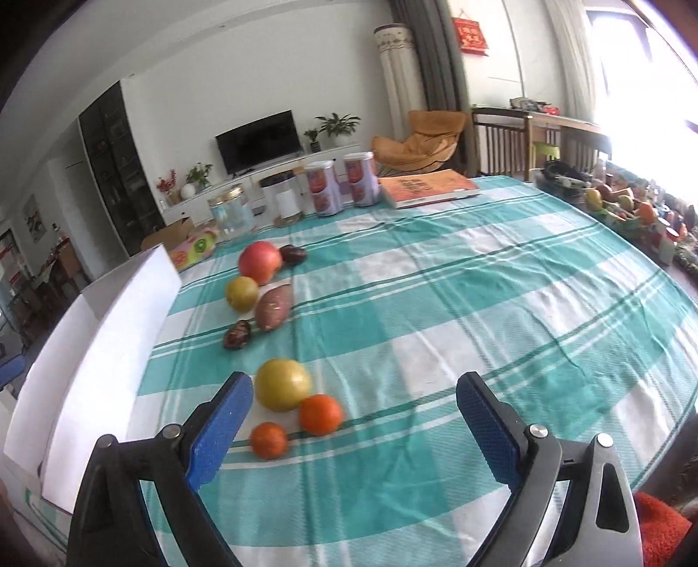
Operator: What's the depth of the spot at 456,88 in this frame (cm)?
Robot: Depth: 171.8 cm.
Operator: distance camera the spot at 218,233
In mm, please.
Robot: 615 mm, roughly.
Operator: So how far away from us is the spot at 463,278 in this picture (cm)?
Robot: About 31.9 cm from the camera.
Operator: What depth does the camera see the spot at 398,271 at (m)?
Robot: It's 0.355 m away.
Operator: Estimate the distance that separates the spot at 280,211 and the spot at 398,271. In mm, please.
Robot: Somewhere around 341 mm.
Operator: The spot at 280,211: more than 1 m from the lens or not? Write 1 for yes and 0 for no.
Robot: 0
